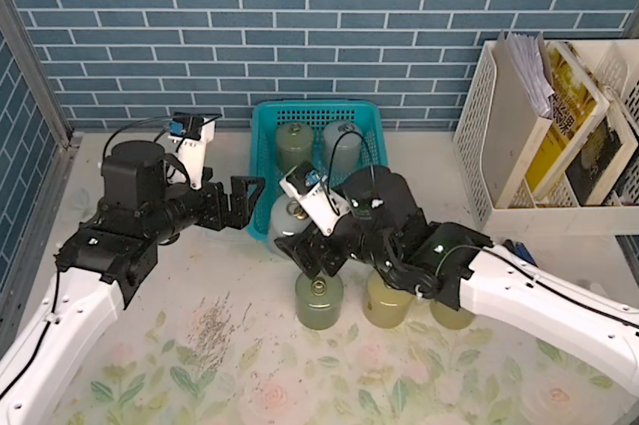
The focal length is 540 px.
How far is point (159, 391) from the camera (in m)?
0.870
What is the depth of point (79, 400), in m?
0.862
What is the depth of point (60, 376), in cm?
47.0
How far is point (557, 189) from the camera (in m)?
1.074
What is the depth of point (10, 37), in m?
1.052
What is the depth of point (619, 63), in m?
1.002
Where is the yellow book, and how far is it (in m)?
(578, 102), 0.945 m
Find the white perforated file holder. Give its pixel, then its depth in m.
(551, 135), 1.016 m
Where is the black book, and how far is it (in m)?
(598, 164), 1.003 m
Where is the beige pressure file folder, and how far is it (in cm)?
(517, 127), 84.4 cm
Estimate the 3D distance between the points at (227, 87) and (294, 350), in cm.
57.9
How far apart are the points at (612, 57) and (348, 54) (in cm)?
49.9
